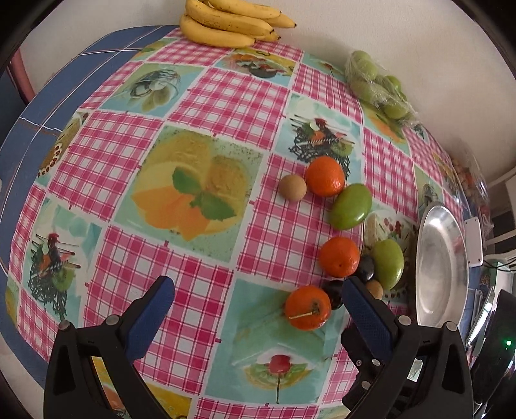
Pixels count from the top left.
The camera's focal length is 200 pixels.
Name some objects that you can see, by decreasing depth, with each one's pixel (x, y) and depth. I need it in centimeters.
green oval fruit: [395, 110], 26.0 cm
green oval fruit: [372, 93], 24.2 cm
green oval fruit: [392, 79], 23.9 cm
clear plastic bag: [368, 81], 22.3 cm
brown round fruit: [292, 187], 16.9 cm
green oval fruit: [353, 204], 16.7 cm
dark purple fruit: [365, 270], 16.5 cm
green oval fruit: [387, 255], 16.2 cm
brown round fruit: [373, 287], 16.1 cm
dark purple fruit: [332, 288], 15.2 cm

